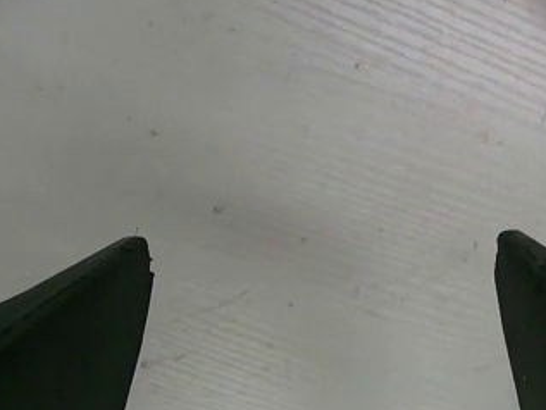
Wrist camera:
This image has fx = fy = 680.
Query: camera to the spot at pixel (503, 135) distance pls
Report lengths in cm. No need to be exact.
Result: Roughly 25 cm.
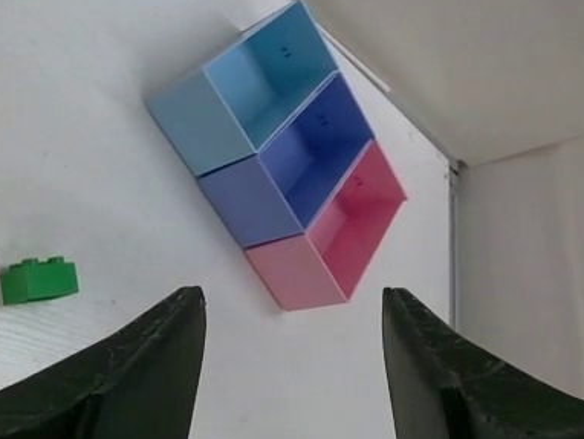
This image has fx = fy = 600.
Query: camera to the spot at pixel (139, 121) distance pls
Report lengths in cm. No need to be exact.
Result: Roughly 47 cm.
